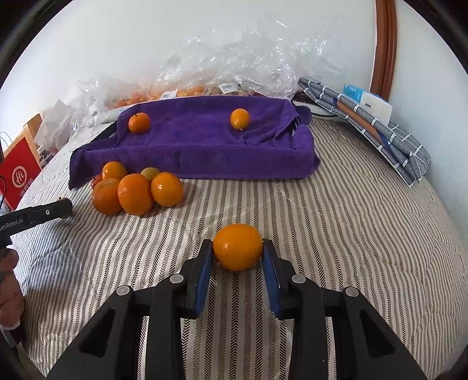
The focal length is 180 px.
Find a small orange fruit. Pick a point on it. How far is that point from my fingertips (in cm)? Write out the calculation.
Where the fingertips would meet: pixel (238, 248), depth: about 12.9 cm
Small orange fruit: pixel (237, 244), depth: about 10.4 cm
Forward = object depth - fingertip depth = 10.4 - 12.9 = -2.5 cm
Right of the fingertips: about -0.1 cm
Down from the fingertips: about -0.9 cm
Straight-line distance = sqrt(forward^2 + right^2 + down^2) = sqrt((-2.5)^2 + (-0.1)^2 + (-0.9)^2) = 2.7 cm
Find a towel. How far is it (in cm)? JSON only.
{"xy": [275, 135], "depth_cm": 24.4}
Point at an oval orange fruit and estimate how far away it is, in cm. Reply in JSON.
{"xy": [104, 198], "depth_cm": 14.3}
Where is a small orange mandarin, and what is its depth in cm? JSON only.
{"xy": [239, 116], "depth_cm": 25.2}
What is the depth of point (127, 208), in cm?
14.3
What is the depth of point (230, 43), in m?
0.347
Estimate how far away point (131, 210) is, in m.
0.144
